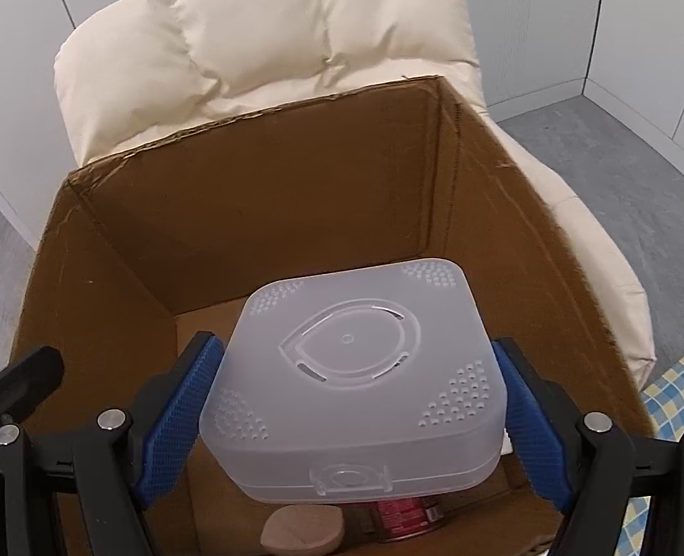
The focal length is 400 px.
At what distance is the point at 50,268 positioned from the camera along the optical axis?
0.213 metres

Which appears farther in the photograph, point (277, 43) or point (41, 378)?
point (277, 43)

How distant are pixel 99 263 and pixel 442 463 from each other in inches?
11.63

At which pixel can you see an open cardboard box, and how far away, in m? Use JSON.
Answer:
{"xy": [285, 207], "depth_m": 0.320}

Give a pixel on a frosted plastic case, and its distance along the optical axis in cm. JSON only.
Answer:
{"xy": [355, 374], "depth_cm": 10.5}

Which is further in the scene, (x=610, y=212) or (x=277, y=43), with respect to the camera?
(x=610, y=212)

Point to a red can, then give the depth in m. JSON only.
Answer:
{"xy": [406, 517], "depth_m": 0.245}

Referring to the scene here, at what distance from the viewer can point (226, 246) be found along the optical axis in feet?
1.126

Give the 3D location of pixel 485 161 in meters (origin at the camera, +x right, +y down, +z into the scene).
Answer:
(0.090, -0.071, 0.230)

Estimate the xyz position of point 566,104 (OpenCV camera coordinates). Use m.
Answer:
(0.827, -0.614, 1.188)

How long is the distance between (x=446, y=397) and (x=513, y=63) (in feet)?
4.059

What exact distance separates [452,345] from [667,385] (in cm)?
31.9

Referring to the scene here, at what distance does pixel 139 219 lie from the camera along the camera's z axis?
0.953 ft

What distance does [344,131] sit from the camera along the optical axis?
27.1 centimetres

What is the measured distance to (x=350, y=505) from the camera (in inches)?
11.65

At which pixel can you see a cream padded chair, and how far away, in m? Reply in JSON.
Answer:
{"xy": [257, 25], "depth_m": 0.377}

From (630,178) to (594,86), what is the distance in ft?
1.485

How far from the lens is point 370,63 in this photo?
16.58 inches

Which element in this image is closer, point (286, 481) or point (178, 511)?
point (286, 481)

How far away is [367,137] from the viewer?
27.9cm

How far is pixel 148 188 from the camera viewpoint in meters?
0.271
